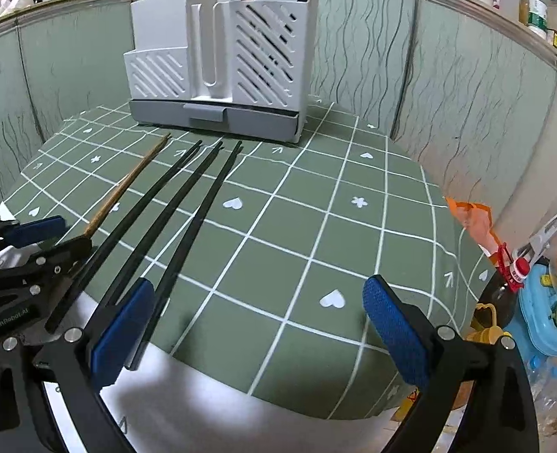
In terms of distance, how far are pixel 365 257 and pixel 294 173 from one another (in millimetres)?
110

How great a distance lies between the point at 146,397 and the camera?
10.3cm

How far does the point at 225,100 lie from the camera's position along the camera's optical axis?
0.272 m

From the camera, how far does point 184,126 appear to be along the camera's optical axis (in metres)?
0.293

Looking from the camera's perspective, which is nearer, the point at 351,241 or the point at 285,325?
the point at 285,325

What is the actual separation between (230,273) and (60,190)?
0.217 metres

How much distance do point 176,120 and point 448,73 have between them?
1.933ft

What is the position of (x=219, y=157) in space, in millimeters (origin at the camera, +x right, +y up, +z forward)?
(-61, 72, 259)

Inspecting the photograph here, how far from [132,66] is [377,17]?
1.751 feet

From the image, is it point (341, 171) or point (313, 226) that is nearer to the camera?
point (313, 226)

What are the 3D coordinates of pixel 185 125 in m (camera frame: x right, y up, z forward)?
(-0.115, 0.125, 0.291)

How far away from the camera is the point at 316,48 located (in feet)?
1.754

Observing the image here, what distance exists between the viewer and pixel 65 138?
283 mm

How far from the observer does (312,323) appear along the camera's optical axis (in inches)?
5.76

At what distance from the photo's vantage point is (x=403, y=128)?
0.573 metres

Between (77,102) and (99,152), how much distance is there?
0.607 metres

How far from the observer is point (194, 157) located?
25.8cm

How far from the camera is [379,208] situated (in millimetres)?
221

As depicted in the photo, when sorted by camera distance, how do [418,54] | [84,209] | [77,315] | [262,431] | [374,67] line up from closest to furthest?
[262,431], [77,315], [84,209], [418,54], [374,67]

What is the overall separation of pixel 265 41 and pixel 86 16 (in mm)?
767

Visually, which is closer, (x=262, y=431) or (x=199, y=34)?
(x=262, y=431)

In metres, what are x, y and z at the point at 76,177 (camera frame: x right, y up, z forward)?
(-0.224, 0.051, 0.221)

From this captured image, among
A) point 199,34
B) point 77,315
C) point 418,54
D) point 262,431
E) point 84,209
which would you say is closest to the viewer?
point 262,431
